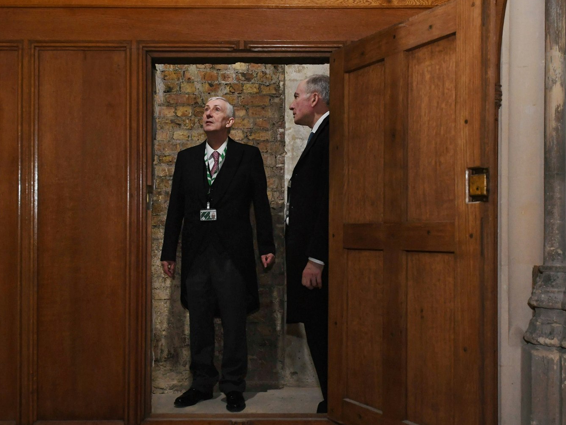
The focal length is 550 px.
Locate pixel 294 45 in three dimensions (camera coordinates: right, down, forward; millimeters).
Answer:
(58, -785, 2630)

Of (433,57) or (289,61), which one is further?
(289,61)

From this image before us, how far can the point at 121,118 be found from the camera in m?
2.64

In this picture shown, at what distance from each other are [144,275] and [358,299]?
1.01m

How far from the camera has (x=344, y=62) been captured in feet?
8.35

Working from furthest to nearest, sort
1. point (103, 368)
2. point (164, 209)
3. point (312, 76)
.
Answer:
point (164, 209)
point (312, 76)
point (103, 368)

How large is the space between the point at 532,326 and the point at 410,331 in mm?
594

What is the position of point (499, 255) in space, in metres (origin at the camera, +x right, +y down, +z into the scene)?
(1.00, 0.20, 2.47)

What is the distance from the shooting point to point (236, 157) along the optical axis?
3403mm

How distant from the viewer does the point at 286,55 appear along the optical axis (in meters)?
2.66

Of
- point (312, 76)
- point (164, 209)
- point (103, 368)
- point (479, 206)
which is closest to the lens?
point (479, 206)

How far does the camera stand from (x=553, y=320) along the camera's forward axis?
2.30 m

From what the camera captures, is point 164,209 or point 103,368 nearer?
point 103,368

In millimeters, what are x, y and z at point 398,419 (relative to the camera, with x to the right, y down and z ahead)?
(491, 878, 2261)

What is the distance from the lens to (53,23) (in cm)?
268

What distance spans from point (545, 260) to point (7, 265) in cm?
247

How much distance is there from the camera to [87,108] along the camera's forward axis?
2.65m

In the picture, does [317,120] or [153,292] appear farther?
[153,292]

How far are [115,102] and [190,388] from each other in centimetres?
170

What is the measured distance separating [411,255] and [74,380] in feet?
5.46

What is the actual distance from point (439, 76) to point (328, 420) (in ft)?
5.31

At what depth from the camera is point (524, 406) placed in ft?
7.79

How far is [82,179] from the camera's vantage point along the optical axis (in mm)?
2638
